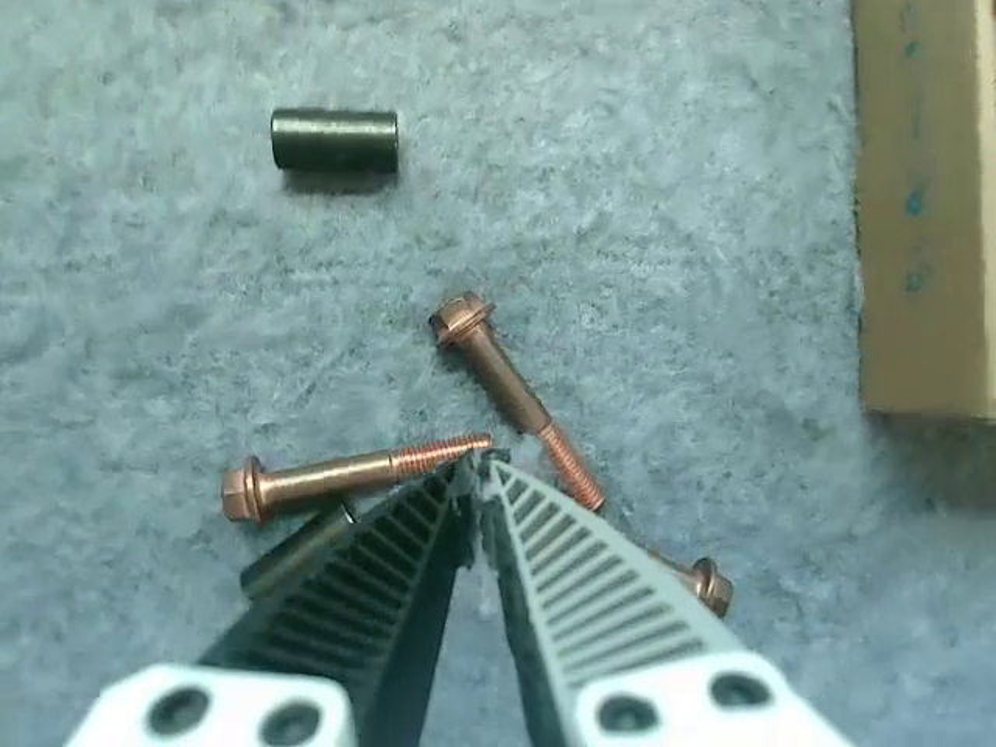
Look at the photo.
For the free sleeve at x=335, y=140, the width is 1.7 cm.
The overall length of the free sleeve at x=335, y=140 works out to 3.5 cm.
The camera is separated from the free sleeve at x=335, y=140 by 20.2 cm.
